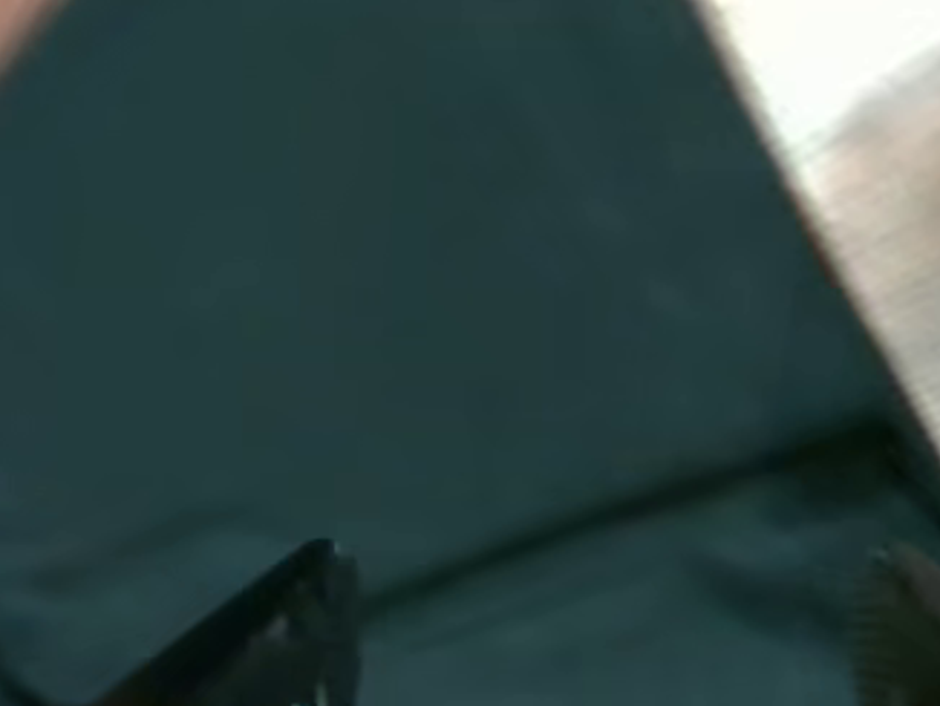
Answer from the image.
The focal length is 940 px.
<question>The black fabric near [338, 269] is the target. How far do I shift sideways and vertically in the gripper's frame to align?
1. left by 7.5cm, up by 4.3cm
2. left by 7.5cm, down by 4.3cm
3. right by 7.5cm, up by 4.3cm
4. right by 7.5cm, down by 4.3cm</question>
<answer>2</answer>
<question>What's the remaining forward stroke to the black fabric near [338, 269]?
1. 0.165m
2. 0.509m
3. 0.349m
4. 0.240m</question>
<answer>1</answer>
